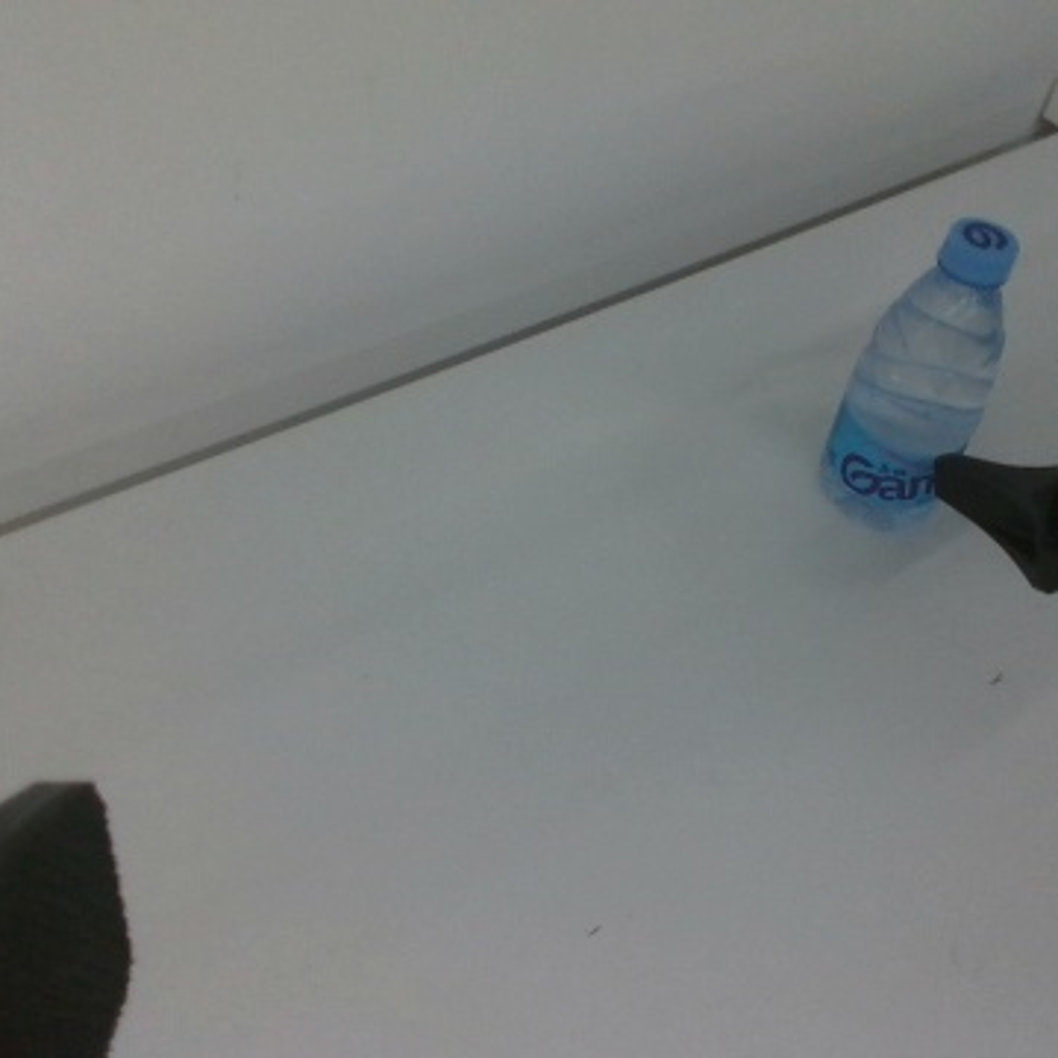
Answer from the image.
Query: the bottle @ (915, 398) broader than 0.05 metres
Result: yes
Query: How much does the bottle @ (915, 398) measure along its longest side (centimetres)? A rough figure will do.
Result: 16 centimetres
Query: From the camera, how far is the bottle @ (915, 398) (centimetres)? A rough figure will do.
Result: 62 centimetres
